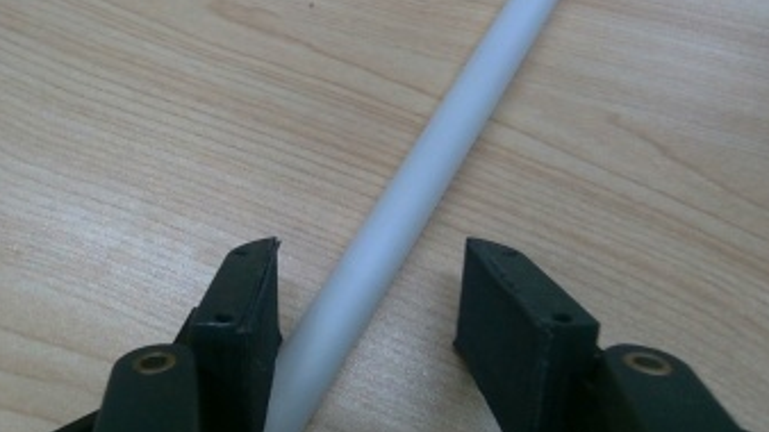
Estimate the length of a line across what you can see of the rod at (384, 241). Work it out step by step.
Actual size ≈ 1.1 cm
Endpoints: (363, 228), (406, 254)
Size in the image = √((406 − 363)² + (254 − 228)²) = 50 px
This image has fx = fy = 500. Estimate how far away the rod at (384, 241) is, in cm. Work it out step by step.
Distance from the camera = focal length × actual size / size in the image = 500 × 1.1 / 50 = 11.0 cm
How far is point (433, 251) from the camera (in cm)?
11.7
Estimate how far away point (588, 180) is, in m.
0.123
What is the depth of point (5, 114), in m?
0.131
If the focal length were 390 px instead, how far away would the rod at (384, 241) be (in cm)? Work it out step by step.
Distance from the camera = focal length × actual size / size in the image = 390 × 1.1 / 50 = 8.6 cm
